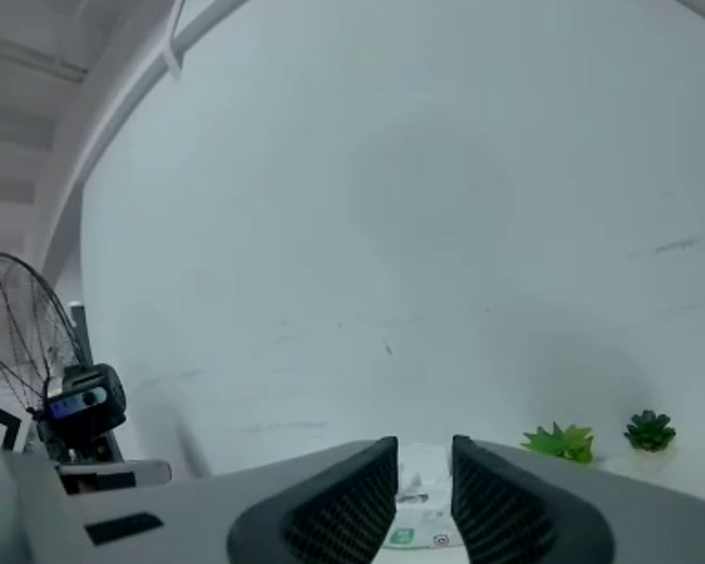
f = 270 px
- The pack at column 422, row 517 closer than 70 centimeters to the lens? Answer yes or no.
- Yes.
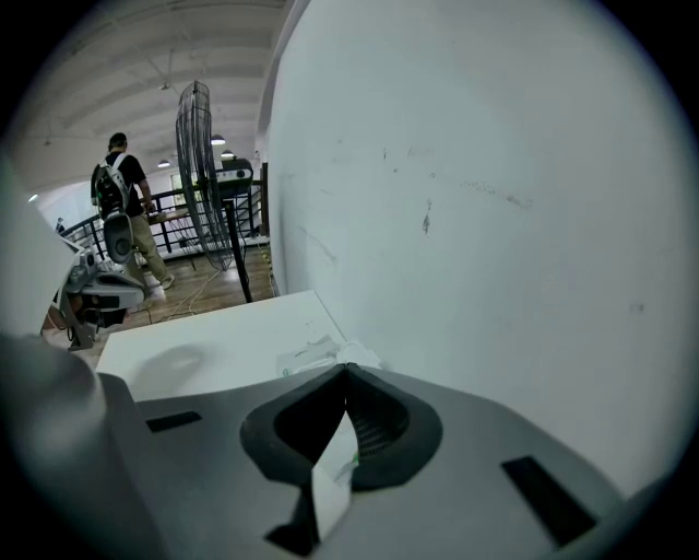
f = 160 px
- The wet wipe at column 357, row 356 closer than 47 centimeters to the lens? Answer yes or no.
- Yes.
